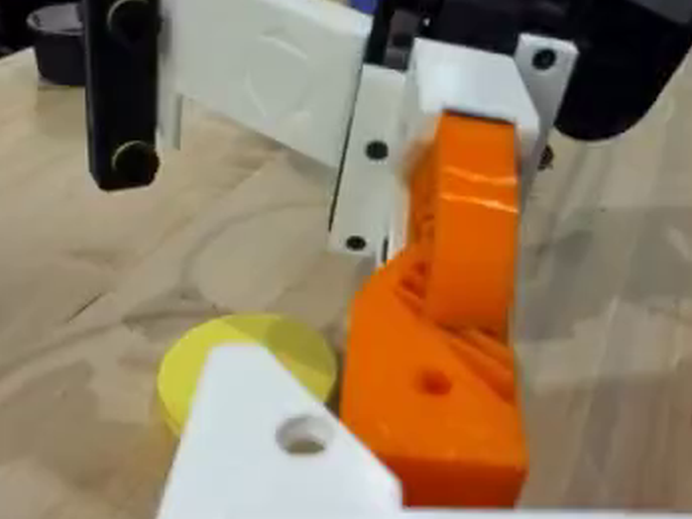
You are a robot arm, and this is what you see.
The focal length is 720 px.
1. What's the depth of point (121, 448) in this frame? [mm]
Approx. 347 mm.
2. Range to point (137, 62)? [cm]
Approx. 29.3 cm.
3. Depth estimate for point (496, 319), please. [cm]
Approx. 16.4 cm.
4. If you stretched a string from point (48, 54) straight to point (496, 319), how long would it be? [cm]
Approx. 60.7 cm.
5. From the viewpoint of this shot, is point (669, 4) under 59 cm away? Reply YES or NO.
YES.
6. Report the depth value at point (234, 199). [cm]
Approx. 52.9 cm.
